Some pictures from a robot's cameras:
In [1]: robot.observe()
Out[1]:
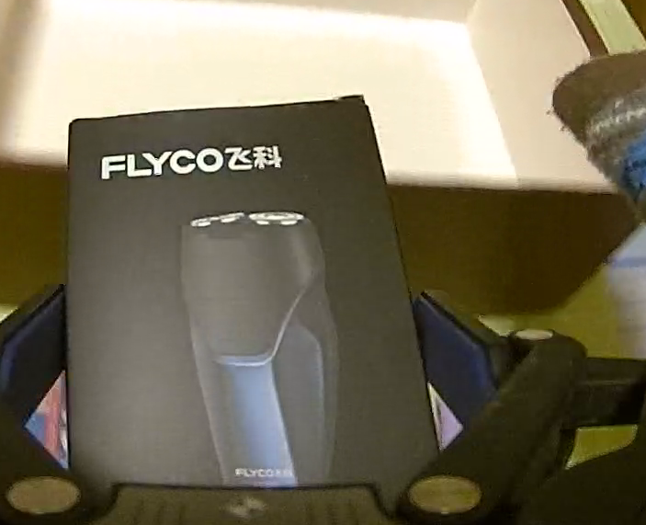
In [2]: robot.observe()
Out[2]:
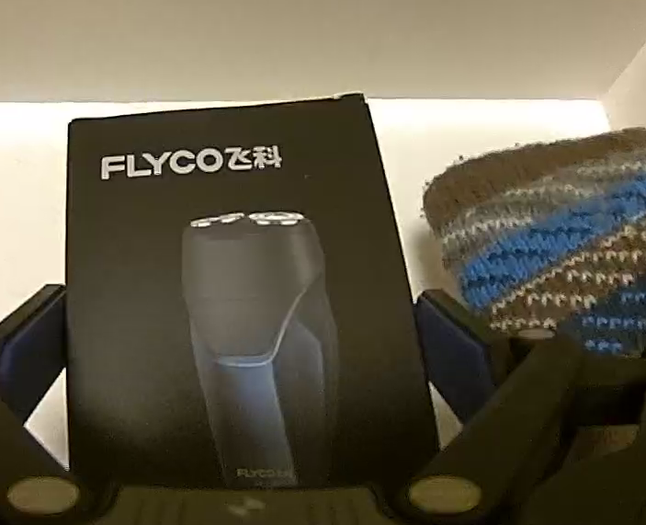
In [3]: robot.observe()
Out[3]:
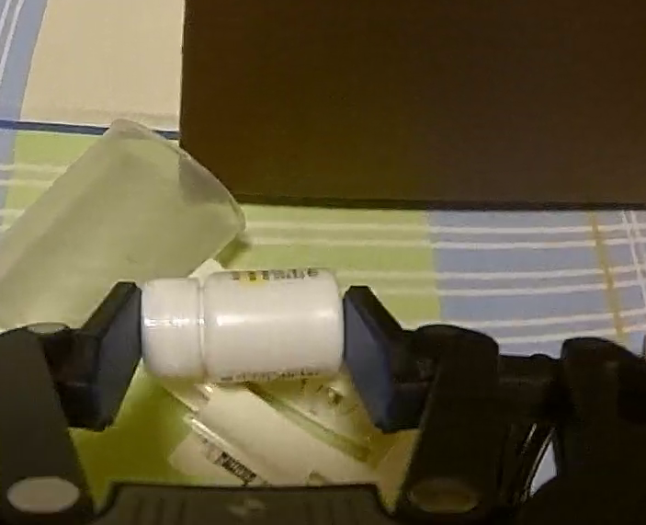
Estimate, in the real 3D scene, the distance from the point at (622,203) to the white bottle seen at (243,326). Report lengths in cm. 17
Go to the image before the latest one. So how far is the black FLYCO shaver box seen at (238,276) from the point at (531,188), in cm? 10
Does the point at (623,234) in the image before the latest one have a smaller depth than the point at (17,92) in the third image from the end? yep
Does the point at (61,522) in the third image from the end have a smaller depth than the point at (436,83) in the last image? yep
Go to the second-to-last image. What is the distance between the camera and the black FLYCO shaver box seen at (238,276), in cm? 14
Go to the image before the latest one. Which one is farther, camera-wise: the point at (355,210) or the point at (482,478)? point at (355,210)
